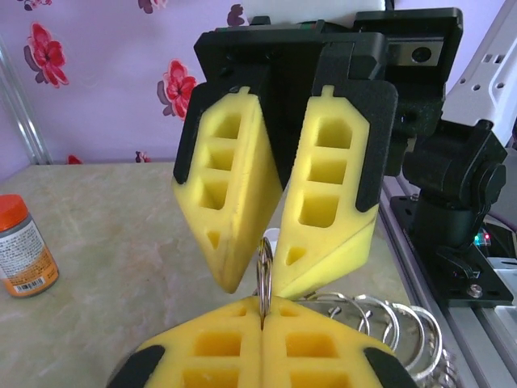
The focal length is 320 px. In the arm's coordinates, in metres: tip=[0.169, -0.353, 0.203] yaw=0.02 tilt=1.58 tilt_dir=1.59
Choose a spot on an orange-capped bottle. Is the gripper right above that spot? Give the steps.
Orange-capped bottle: pixel (29, 271)
Spot straight below the gripper: (262, 293)
Error right in the image ≈ -0.271 m
Error up in the image ≈ 0.187 m
Image right, in the arm's axes = (cos(yaw), sin(yaw)) = (cos(0.02), sin(0.02)) = (1.000, 0.020)
Image up, in the arm's axes = (-sin(yaw), cos(yaw)) = (-0.020, 1.000)
Move = error right × image right + error up × image up = -0.271 × (1.000, 0.020) + 0.187 × (-0.020, 1.000) = (-0.275, 0.182) m
Goal = tip + move = (0.169, -0.353) + (-0.275, 0.182) = (-0.106, -0.171) m
Length of the move = √((-0.275)² + 0.182²) = 0.330 m
Lined up (within 0.02 m)? 0.330 ≥ 0.02, so no
